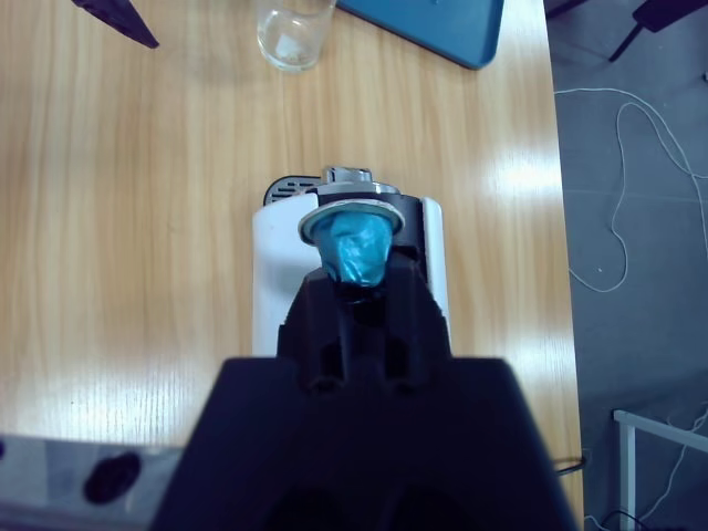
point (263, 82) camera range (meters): 0.34
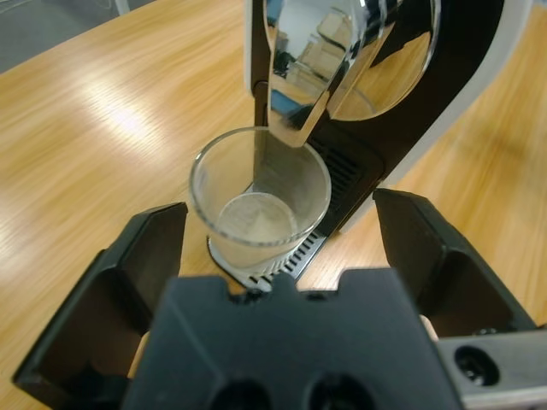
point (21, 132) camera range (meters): 0.25
